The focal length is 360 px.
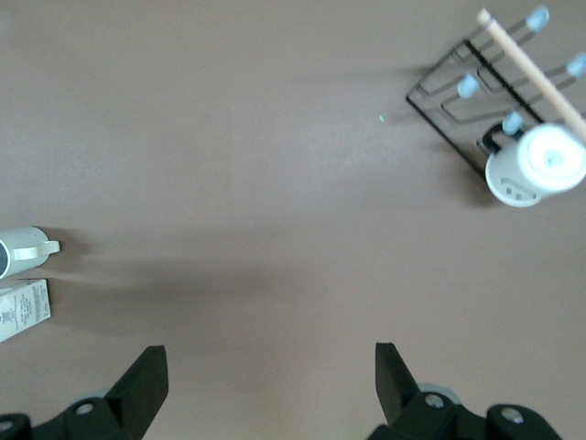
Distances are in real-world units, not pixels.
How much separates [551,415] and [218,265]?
668mm

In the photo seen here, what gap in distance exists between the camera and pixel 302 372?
2.137 feet

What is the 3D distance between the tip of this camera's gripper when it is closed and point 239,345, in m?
0.521

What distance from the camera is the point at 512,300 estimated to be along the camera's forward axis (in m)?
0.621

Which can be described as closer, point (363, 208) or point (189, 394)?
point (363, 208)

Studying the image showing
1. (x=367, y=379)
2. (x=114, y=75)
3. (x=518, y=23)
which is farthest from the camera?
(x=367, y=379)

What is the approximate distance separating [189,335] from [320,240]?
0.296 metres

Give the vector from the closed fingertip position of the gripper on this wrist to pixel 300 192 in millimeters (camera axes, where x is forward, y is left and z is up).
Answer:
(445, -20, 109)

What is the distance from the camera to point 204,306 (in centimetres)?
64.2

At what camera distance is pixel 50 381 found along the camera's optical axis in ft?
2.192

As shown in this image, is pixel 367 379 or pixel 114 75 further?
pixel 367 379

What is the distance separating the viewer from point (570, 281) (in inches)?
24.14

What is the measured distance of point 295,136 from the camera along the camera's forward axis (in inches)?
23.48

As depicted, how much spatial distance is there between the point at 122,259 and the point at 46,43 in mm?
385

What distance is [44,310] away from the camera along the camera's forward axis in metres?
0.622

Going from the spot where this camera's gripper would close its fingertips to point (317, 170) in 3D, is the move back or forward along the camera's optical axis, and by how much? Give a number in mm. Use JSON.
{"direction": "forward", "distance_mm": 439}

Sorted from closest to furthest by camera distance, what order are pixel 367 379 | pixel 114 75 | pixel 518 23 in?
pixel 518 23 → pixel 114 75 → pixel 367 379

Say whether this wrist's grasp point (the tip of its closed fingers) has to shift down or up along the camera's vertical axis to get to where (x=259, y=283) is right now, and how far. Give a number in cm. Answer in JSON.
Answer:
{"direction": "down", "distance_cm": 5.1}

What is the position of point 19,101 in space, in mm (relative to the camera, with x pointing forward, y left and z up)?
(603, 474, 206)

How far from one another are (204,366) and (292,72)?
54.4cm

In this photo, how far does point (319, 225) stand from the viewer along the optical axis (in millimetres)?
615

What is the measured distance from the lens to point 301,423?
664 millimetres

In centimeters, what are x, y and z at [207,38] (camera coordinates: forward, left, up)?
(58.0, 14.5, 30.2)

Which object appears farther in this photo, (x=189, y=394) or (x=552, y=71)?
(x=189, y=394)

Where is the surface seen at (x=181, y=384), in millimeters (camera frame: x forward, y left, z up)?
(662, 214, -306)

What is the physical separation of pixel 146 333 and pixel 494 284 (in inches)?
24.99

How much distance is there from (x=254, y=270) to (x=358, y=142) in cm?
28.6
